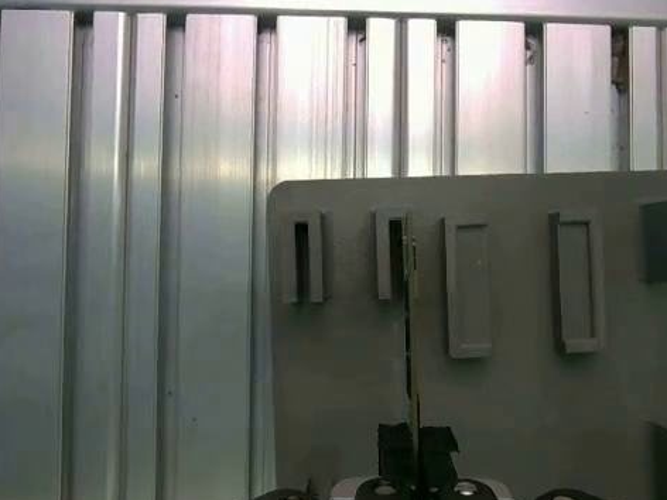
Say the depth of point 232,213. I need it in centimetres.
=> 24.6 centimetres.
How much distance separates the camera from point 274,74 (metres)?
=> 0.248 metres.
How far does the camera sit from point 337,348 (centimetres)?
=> 23.6 centimetres.
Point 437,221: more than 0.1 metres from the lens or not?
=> Yep.
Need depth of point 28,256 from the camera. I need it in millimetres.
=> 249 millimetres.
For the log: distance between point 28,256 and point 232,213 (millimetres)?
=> 89 millimetres.
